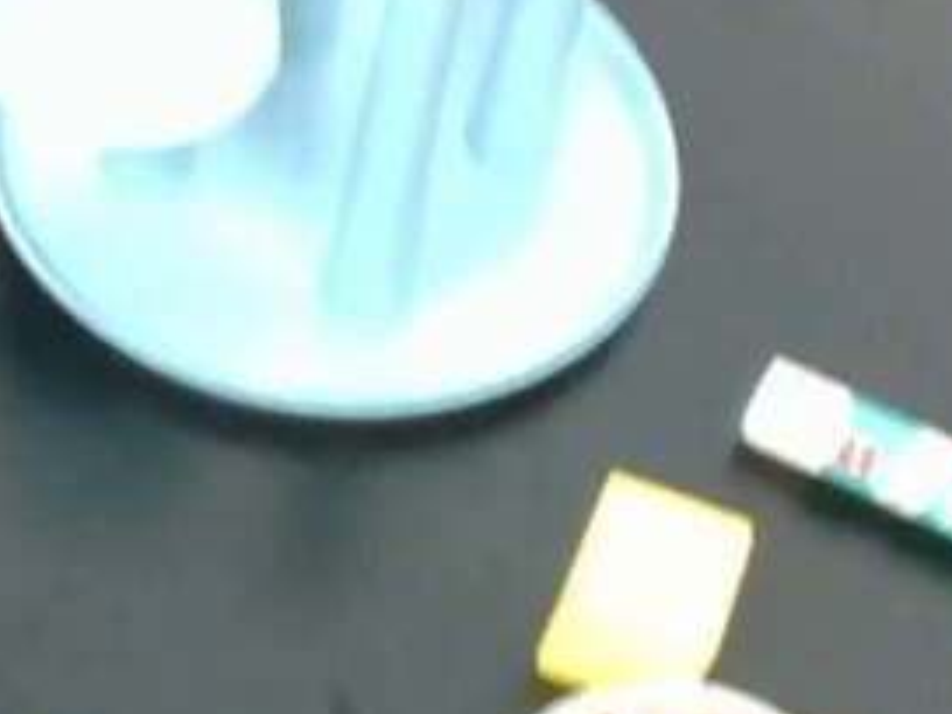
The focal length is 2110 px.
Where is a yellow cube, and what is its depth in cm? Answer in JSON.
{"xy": [652, 586], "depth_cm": 47.9}
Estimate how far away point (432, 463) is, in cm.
53.5
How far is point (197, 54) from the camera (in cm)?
50.0
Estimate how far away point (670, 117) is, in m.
0.614
